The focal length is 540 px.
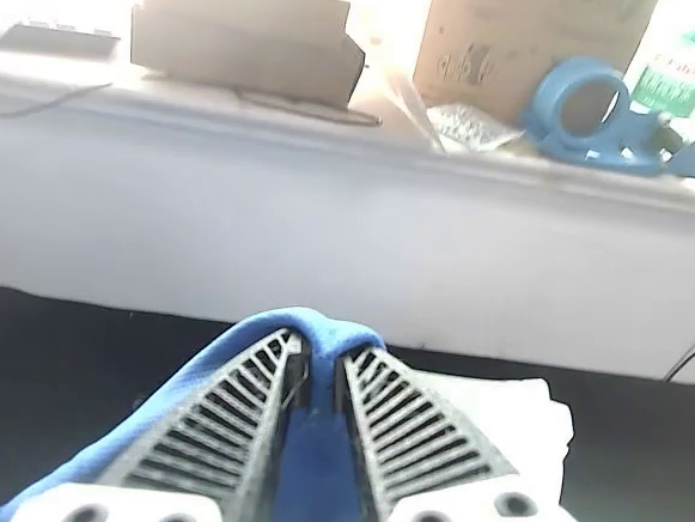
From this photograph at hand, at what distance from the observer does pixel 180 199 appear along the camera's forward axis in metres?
0.514

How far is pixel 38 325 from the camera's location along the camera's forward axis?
550 millimetres

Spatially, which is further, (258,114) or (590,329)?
(590,329)

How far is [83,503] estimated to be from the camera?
0.075m

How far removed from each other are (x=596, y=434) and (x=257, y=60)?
509 mm

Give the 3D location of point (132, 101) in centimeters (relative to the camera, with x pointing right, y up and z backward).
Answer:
(-18.5, 13.7, -46.2)

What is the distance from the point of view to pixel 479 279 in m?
0.583

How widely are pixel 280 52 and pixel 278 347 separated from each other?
1.415 feet

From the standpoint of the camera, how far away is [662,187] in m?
0.537

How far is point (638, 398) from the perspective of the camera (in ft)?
2.094

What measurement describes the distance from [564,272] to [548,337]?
8.6 cm

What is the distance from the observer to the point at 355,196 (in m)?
0.525

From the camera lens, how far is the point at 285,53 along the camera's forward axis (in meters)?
0.499

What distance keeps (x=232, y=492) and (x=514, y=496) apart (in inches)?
1.64

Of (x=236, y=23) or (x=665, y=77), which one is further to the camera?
(x=665, y=77)

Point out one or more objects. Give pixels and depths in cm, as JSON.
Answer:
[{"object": "white cloth", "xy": [501, 404], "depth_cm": 48.5}]

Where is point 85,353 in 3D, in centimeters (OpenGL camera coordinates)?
(-25.5, -9.0, -53.3)
